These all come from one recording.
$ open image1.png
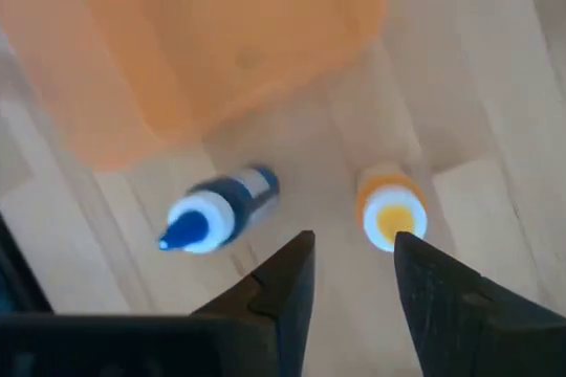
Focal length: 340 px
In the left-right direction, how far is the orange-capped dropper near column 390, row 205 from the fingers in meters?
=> right: 0.016
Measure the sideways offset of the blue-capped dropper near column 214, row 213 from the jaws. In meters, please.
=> left: 0.062
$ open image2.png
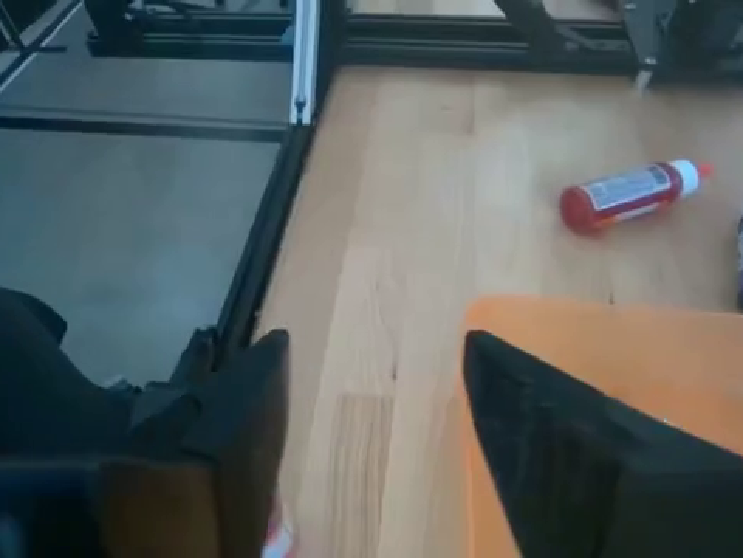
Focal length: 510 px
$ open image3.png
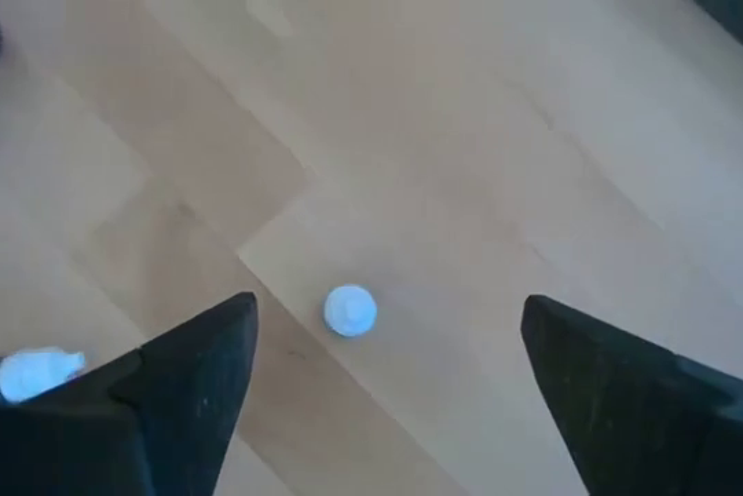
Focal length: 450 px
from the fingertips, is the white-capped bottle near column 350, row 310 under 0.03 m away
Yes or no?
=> no
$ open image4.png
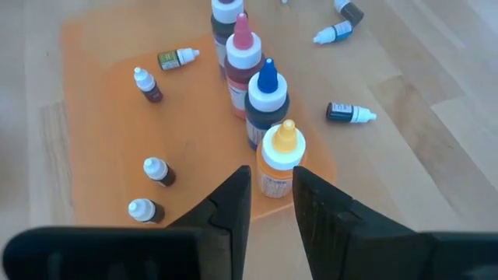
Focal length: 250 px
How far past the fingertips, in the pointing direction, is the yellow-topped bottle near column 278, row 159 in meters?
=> 0.047
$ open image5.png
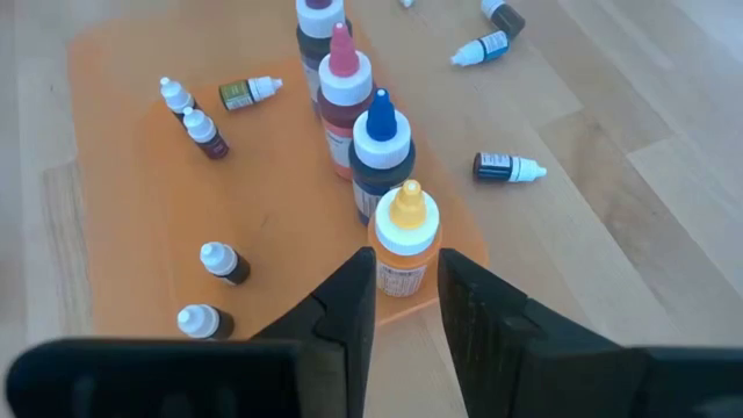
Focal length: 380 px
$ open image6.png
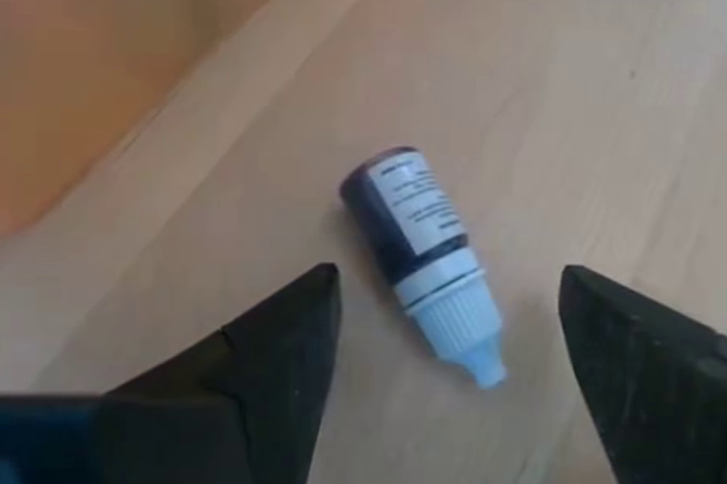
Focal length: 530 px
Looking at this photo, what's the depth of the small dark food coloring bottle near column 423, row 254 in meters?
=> 0.098
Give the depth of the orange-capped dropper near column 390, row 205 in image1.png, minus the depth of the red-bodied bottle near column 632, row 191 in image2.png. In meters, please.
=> -0.207
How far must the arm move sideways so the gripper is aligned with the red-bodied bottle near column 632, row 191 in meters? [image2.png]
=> right: 0.203
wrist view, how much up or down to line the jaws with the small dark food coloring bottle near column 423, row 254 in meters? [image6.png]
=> up: 0.014
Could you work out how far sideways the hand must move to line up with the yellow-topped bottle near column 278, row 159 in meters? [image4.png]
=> right: 0.008
